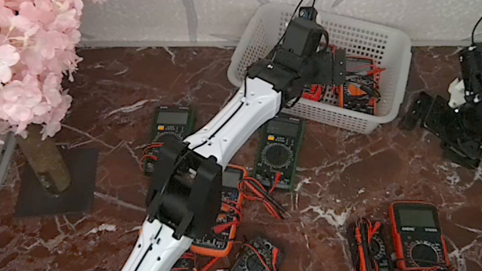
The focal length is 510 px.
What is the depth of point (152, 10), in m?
1.20
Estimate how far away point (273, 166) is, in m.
0.99
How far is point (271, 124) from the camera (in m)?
1.06
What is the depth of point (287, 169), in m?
0.99
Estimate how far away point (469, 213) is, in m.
0.96
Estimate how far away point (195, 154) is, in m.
0.70
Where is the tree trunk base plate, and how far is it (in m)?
(79, 193), 0.977 m
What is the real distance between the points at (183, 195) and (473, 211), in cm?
57.4
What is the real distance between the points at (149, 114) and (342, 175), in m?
0.43
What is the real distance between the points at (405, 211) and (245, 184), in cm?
29.6
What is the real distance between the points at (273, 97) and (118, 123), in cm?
44.1
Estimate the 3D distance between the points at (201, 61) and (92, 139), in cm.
31.2
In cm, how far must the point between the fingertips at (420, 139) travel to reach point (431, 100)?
10.6
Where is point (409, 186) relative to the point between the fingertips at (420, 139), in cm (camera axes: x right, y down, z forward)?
0.7, 9.9, 8.8
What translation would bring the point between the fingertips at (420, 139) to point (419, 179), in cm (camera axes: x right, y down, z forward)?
2.9, 8.8, 9.9
